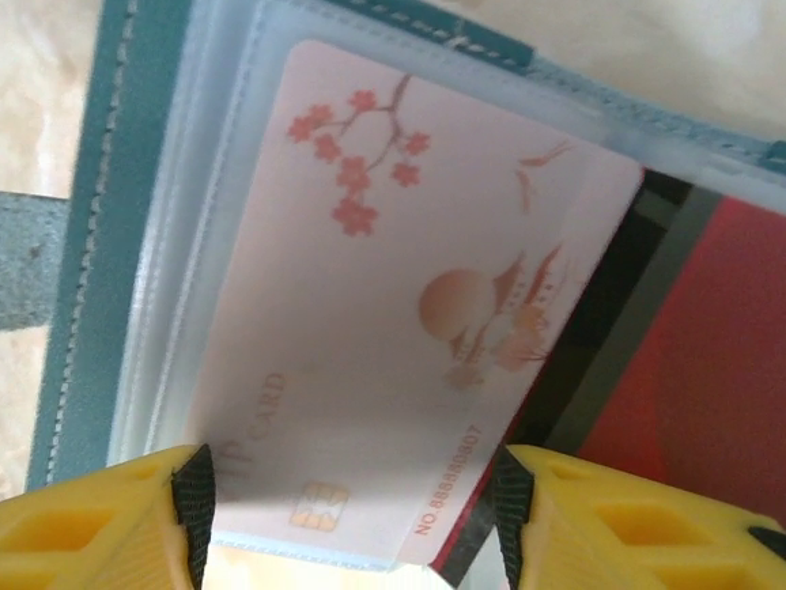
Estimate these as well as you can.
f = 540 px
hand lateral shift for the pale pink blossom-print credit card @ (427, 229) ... right by 0.4 in
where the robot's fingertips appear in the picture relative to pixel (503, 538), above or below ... above
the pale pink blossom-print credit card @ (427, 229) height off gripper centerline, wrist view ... up by 1.8 in
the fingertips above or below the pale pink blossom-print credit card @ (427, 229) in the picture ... below
